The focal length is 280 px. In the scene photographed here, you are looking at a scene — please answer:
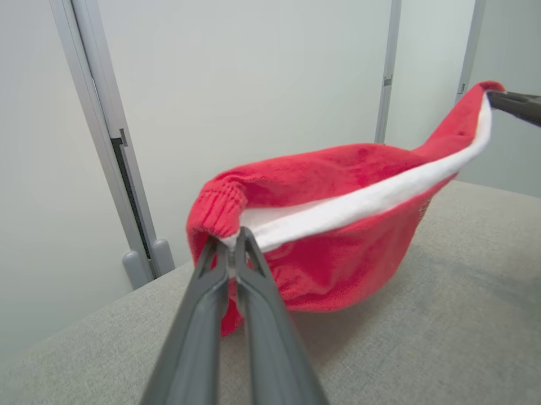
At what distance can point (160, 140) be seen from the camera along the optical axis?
558mm

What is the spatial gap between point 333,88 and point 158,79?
58.5 centimetres

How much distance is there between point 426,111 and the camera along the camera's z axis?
1085 mm

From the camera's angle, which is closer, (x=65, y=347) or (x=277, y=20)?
(x=65, y=347)

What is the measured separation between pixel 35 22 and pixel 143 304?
0.44 m

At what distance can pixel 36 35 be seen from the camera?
0.37 meters

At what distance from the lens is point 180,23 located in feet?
1.70

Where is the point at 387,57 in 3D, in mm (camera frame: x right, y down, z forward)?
(418, -523, 1060)

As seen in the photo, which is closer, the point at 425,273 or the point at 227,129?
the point at 425,273

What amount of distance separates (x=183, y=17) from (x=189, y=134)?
0.724ft

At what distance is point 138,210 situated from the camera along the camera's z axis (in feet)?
1.87

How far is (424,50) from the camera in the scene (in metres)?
1.03

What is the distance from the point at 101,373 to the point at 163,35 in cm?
54.7

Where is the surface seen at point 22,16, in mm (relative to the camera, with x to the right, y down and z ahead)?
(-353, -270, 352)

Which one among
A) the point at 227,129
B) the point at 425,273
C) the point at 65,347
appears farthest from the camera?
the point at 227,129

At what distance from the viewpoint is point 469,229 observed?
0.38 metres

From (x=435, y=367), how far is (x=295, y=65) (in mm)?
741

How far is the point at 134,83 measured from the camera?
0.49 m

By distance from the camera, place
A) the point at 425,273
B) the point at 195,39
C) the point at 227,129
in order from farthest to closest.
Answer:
the point at 227,129, the point at 195,39, the point at 425,273

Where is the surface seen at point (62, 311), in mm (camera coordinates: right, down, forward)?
(-423, 223, 504)

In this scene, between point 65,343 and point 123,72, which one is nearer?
point 65,343

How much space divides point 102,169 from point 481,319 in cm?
57.9

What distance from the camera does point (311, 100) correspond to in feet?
2.81
